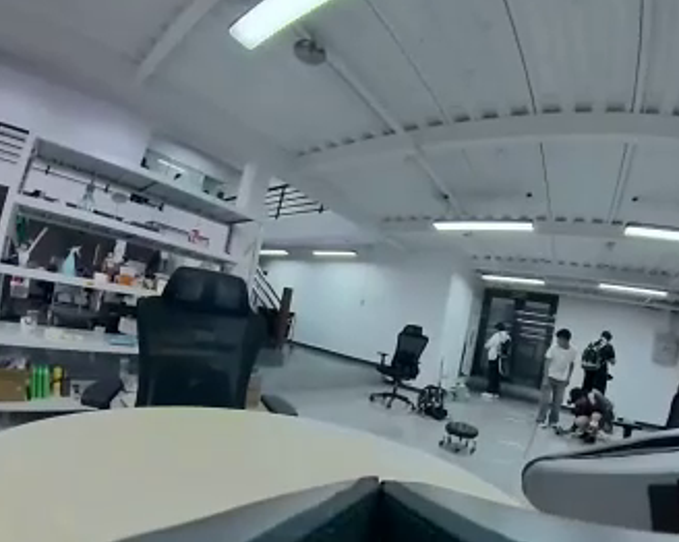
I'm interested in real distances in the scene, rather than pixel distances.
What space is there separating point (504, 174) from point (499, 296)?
116.02 inches

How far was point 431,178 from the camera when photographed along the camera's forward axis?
3510 mm

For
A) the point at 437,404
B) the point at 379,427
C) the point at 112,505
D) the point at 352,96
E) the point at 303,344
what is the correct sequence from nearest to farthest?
the point at 112,505, the point at 352,96, the point at 379,427, the point at 437,404, the point at 303,344

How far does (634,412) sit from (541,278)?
2993 millimetres

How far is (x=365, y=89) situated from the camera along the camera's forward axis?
230.1 cm

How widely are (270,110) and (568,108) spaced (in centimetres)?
251.7

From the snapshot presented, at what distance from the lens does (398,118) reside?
265.9 centimetres

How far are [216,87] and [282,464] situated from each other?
121.94 inches

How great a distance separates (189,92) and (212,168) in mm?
5159

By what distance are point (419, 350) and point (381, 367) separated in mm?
591

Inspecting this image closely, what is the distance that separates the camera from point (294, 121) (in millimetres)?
3021

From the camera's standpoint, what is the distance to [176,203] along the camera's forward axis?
271.9cm

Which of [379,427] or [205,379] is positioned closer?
[205,379]

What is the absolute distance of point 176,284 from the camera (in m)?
1.161

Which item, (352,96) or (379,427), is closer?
(352,96)

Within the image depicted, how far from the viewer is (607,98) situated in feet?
5.301

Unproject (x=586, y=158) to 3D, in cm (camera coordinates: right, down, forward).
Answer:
(214.2, -109.9, 228.2)

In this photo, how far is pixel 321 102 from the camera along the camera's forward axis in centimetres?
266.4

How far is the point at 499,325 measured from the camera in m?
5.112

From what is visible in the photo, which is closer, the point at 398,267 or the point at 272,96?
the point at 272,96

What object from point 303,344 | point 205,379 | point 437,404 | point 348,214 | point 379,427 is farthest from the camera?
point 303,344

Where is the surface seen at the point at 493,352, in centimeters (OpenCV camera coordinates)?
(272.4, 139.0, 496.6)

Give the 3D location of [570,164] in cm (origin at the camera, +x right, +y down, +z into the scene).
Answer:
(209.5, -108.0, 245.9)
